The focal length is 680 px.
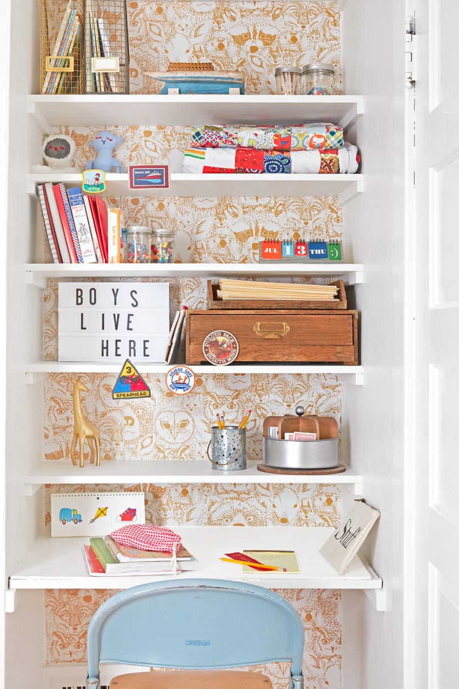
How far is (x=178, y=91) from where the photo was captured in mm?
1982

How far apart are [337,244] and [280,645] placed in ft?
3.76

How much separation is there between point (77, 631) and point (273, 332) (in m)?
1.17

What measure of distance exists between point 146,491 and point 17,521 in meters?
0.49

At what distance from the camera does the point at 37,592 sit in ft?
6.97

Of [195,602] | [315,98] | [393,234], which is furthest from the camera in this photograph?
[315,98]

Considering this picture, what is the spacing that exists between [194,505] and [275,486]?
27cm

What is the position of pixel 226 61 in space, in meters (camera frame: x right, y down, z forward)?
(-0.01, -0.93, 2.20)

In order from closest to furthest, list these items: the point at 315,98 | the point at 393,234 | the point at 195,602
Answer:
the point at 195,602, the point at 393,234, the point at 315,98

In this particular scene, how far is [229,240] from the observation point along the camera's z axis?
220 centimetres

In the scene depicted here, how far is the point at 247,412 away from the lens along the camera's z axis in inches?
87.4

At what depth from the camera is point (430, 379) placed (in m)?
1.44

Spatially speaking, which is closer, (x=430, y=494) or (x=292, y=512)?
(x=430, y=494)

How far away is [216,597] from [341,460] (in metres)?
1.01

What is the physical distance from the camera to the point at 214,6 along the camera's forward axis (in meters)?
2.19

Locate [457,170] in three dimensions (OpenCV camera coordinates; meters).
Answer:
(0.44, -0.33, 1.30)

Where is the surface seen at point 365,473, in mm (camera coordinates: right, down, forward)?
(384, 363, 1942)

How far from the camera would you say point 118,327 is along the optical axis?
2.09 m

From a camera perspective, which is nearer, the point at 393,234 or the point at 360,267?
the point at 393,234

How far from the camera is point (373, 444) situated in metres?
1.85

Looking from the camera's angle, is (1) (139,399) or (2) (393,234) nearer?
(2) (393,234)

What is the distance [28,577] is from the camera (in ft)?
5.71

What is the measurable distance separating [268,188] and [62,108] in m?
0.66
